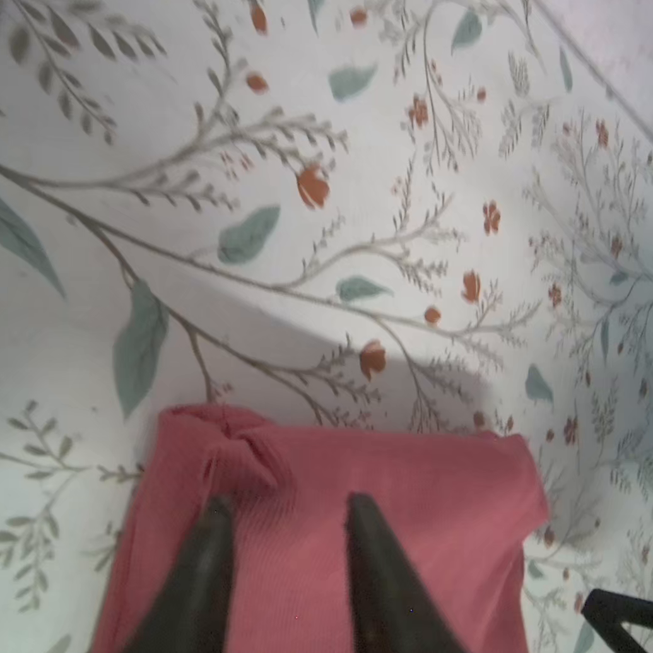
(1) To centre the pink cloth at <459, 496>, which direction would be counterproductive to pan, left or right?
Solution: left
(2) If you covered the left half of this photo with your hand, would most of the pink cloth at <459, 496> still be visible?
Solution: yes
